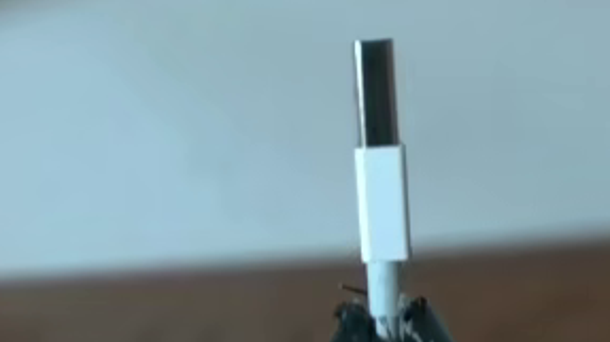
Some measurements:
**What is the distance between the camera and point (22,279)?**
Roughly 40 in from the viewpoint.

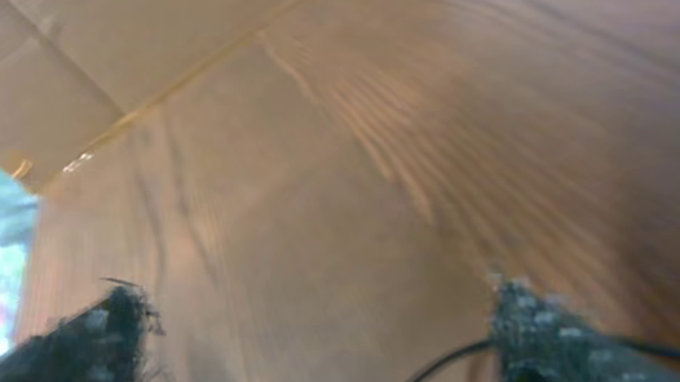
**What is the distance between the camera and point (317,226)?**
Roughly 15 in from the viewpoint.

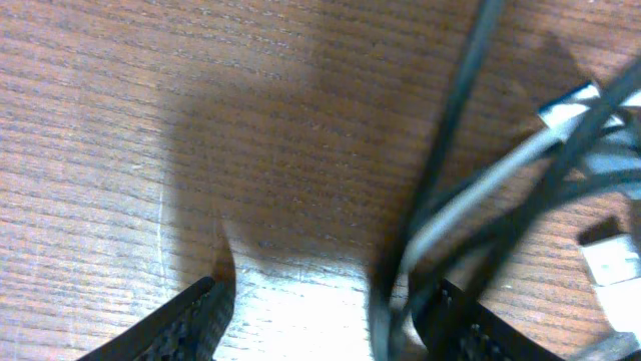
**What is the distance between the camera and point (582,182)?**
Roughly 4 in from the viewpoint.

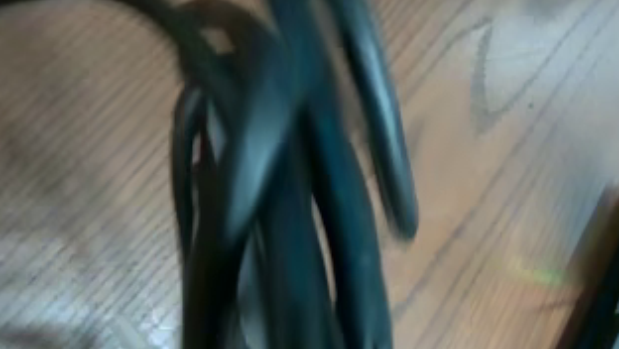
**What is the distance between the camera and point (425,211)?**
Roughly 13 in from the viewpoint.

